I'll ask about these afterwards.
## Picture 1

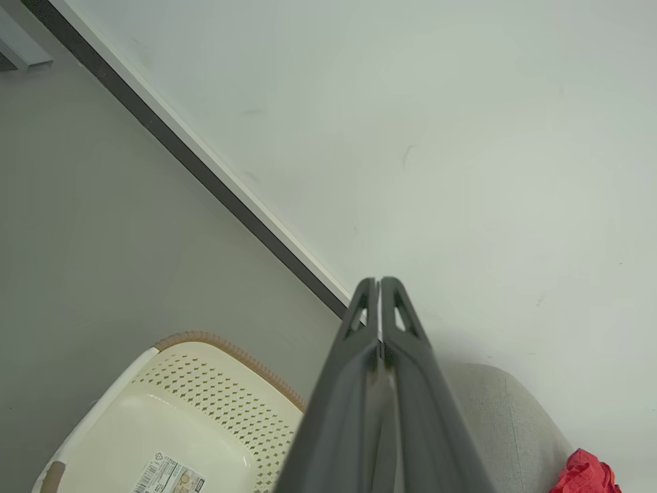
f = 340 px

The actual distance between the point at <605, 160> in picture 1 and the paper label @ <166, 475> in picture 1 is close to 79 cm.
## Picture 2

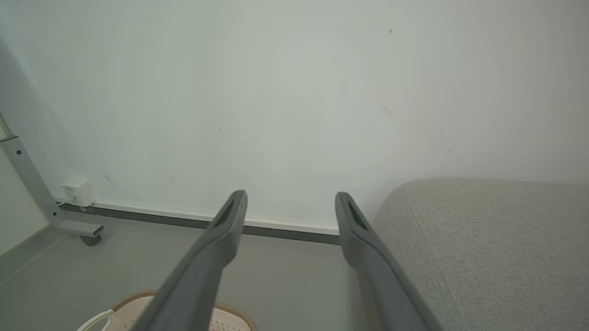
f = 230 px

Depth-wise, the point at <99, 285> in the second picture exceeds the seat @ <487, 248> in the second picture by 36 cm.
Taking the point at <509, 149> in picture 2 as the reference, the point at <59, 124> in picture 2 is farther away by 21 cm.
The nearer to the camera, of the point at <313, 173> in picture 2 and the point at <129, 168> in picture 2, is the point at <313, 173> in picture 2.
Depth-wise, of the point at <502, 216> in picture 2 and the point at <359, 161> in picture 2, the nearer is the point at <502, 216> in picture 2.
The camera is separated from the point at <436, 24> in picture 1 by 46 cm.
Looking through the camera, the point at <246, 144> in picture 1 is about 65 cm away.
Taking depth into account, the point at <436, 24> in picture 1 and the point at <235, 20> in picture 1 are 30 cm apart.
